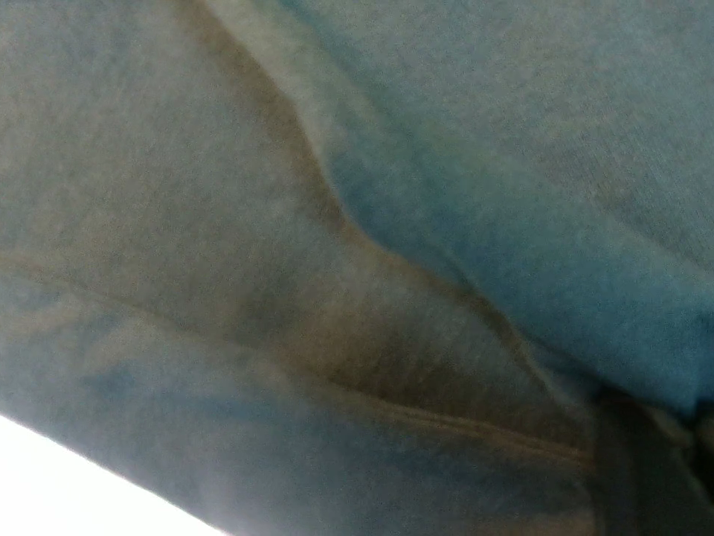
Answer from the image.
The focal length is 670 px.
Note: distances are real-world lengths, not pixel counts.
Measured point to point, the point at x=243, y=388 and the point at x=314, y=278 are 2.3cm apart.
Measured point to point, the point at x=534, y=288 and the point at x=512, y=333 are 0.9cm apart.
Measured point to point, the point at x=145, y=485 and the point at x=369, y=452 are 4.4cm apart.
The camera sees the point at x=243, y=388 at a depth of 12.2cm.
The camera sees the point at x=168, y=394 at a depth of 12.5cm.
